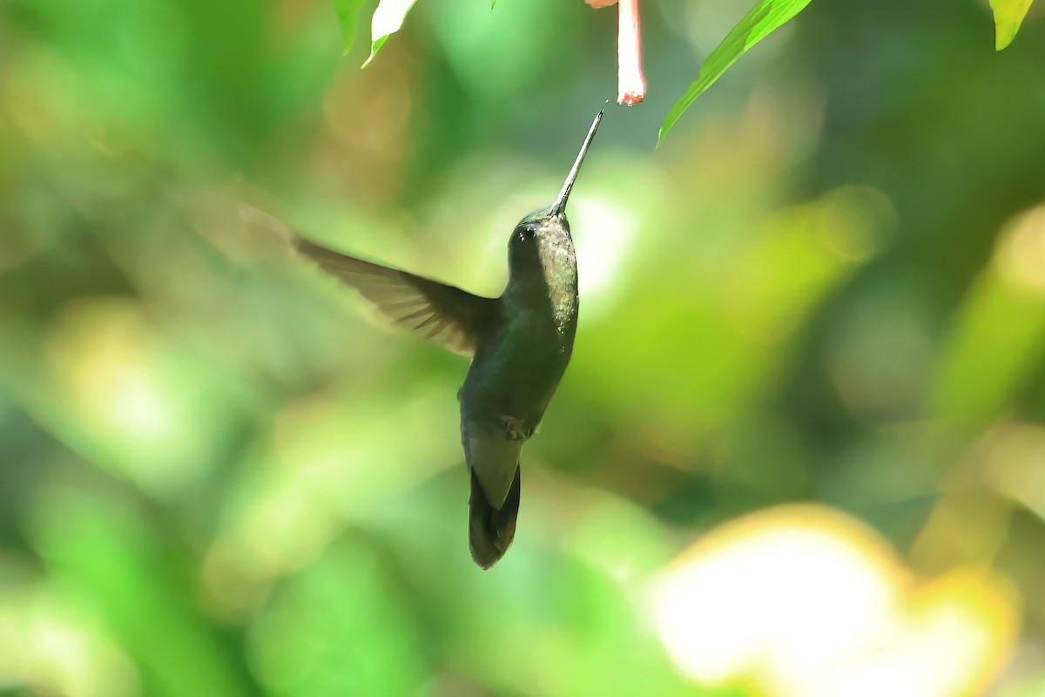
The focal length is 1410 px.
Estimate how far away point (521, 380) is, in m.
0.34
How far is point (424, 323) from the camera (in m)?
0.36
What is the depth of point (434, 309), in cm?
35.8
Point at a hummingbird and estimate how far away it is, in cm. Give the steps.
Pixel: (495, 349)
Endpoints: (495, 562), (596, 117)
Apparent size = √((596 − 495)² + (562 − 117)²) = 456 px
Physical size ≈ 11.2 cm
Depth = focal length × physical size / apparent size = 1410 × 11.2 / 456 = 34.6 cm
